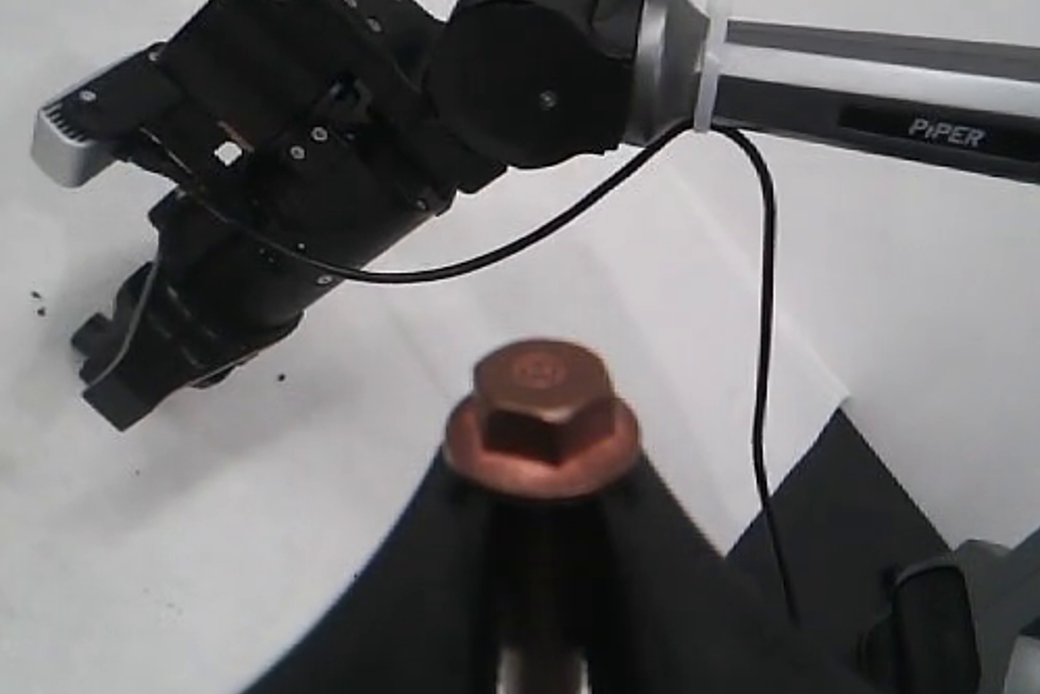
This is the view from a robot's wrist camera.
**Does the rusty bolt at column 547, row 432 fit in 0.3 in of space side to side? Return a boolean.**
False

**I want to know how far the rusty bolt at column 547, row 432 is from the camera. Give it in inches. A rough figure will do.**
4 in.

